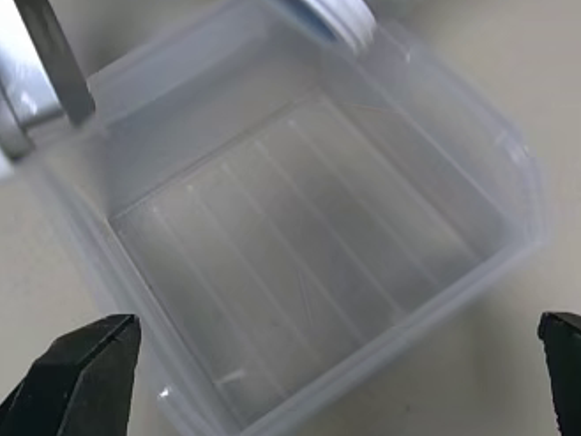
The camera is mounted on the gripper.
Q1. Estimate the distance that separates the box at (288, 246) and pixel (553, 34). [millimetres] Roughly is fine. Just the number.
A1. 98

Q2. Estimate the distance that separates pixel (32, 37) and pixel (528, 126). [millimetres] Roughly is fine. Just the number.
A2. 127

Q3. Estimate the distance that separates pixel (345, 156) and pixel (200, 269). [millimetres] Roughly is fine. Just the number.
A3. 50

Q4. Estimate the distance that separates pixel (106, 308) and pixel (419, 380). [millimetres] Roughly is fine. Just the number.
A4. 81

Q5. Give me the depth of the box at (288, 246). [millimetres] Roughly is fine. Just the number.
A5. 183

